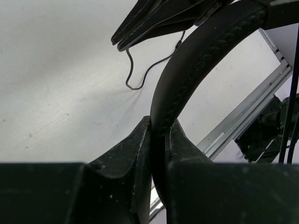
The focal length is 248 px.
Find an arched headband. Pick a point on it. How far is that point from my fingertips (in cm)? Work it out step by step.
Where the fingertips would meet: pixel (161, 122), depth: about 14.9 cm
Arched headband: pixel (208, 47), depth: about 10.1 cm
Ahead = object depth - fingertip depth = 10.1 - 14.9 = -4.8 cm
Right of the fingertips: about 2.1 cm
Down from the fingertips: about -3.6 cm
Distance = sqrt(ahead^2 + right^2 + down^2) = sqrt((-4.8)^2 + 2.1^2 + (-3.6)^2) = 6.4 cm
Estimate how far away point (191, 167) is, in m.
0.033
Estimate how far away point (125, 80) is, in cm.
50.1
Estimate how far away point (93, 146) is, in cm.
43.9
